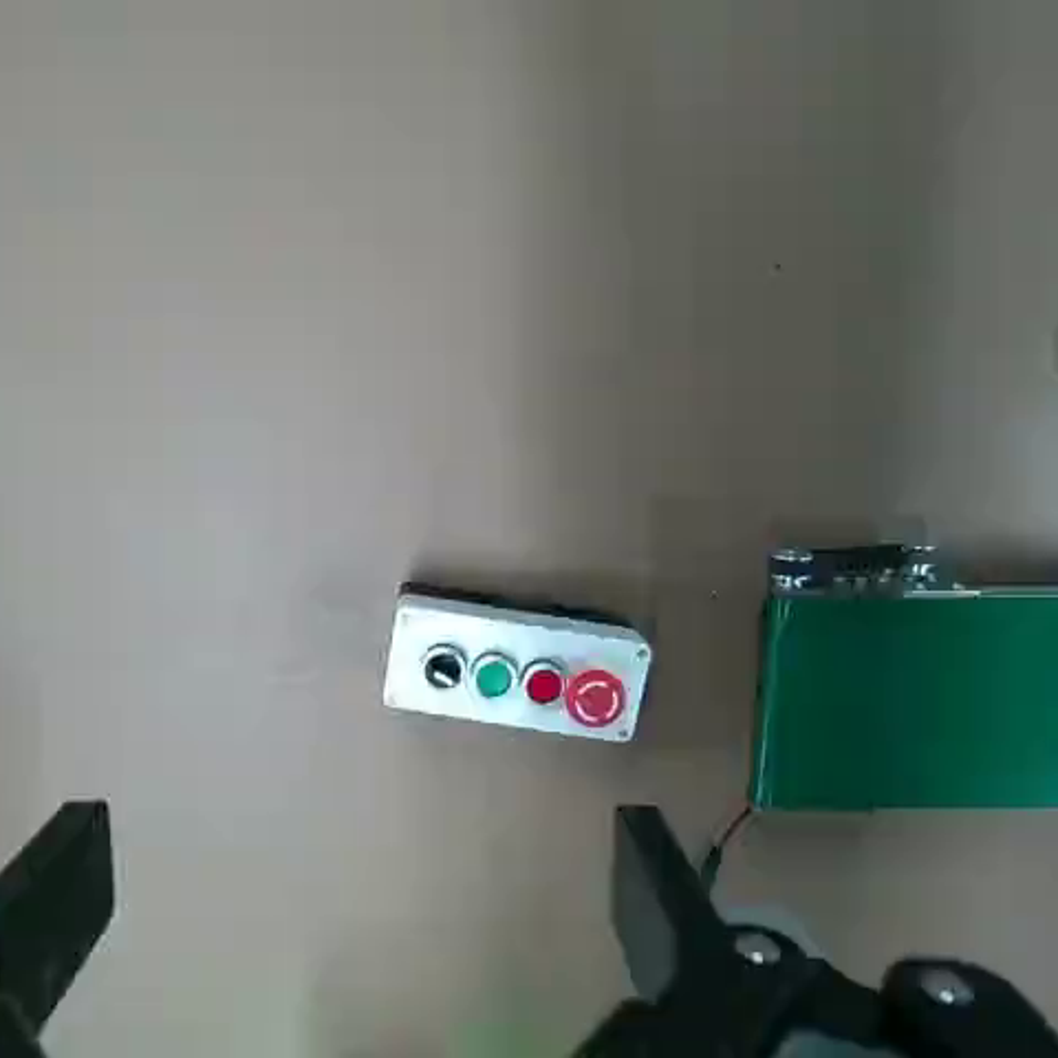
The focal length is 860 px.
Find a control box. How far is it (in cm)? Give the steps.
Position in the image: (470, 660)
Edges: (392, 646), (644, 685)
Size in pixels = sqrt((644 - 392)^2 + (685 - 646)^2) = 255 px
True size ≈ 17.0 cm
Distance = focal length * true size / size in pixels = 860 * 17.0 / 255 = 57.3 cm
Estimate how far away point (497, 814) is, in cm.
66.1
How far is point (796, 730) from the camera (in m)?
0.578
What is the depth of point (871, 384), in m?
0.595
